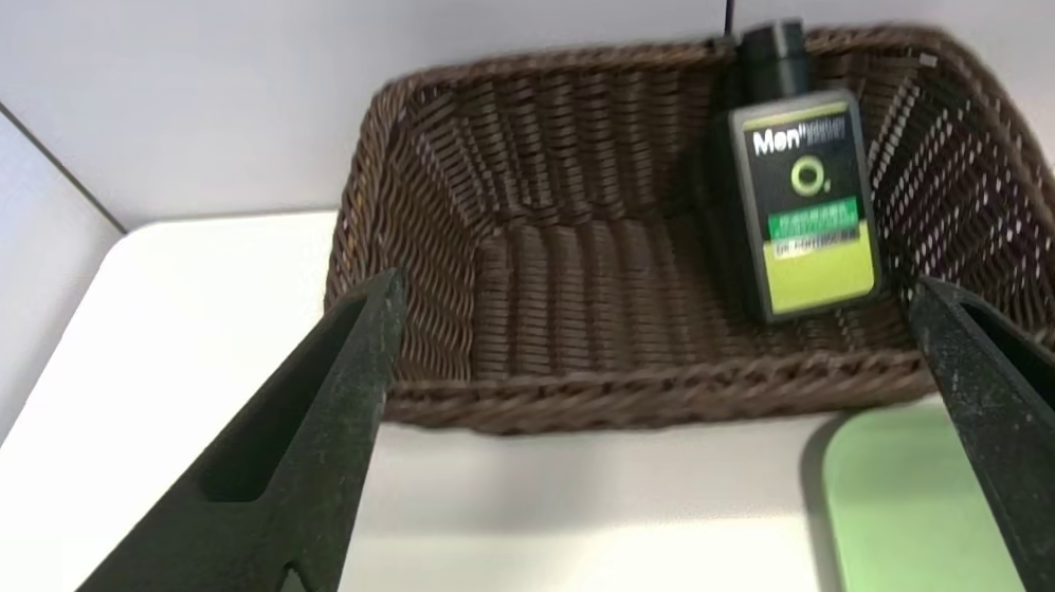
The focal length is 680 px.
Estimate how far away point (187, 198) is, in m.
0.444
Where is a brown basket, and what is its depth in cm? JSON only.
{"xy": [531, 197], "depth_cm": 40.0}
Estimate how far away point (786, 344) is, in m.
0.349
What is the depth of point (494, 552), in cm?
31.1
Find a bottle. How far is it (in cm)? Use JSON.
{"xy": [799, 202], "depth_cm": 31.5}
